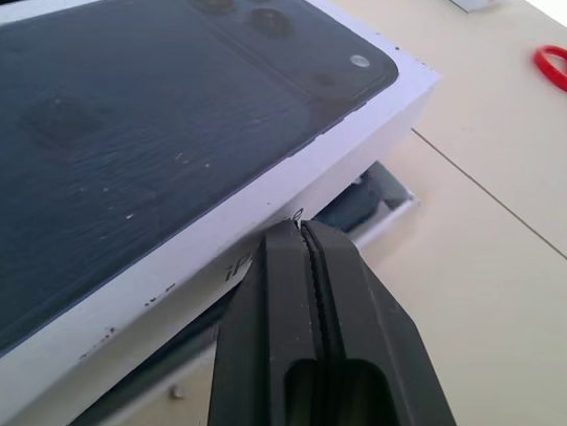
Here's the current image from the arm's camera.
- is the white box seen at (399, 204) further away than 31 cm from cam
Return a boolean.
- false
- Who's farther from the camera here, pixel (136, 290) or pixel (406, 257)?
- pixel (406, 257)
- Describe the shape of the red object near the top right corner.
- The part of the red object in view is a rounded loop.
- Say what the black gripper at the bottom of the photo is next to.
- The black gripper is right next to the side of a white box with a dark picture on its top.
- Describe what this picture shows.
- A black gripper is up against the side of a white phone box with a dark phone pictured on top, on a pale surface with a red looped object near the edge of view.
